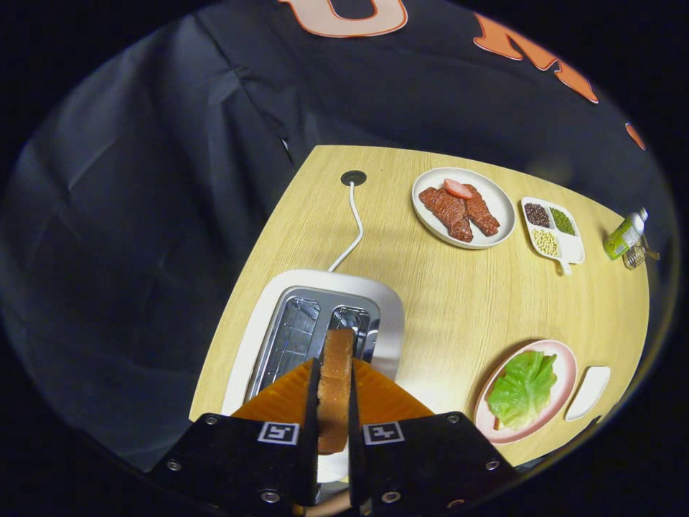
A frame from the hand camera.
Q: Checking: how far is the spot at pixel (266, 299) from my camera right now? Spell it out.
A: Seven inches
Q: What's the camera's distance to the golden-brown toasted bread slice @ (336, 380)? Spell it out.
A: Four inches
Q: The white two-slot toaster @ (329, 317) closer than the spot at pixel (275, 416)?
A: Nope
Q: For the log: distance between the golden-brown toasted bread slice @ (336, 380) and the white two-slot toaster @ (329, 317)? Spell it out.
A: Three inches
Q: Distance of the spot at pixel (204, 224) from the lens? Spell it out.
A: Twenty-eight inches
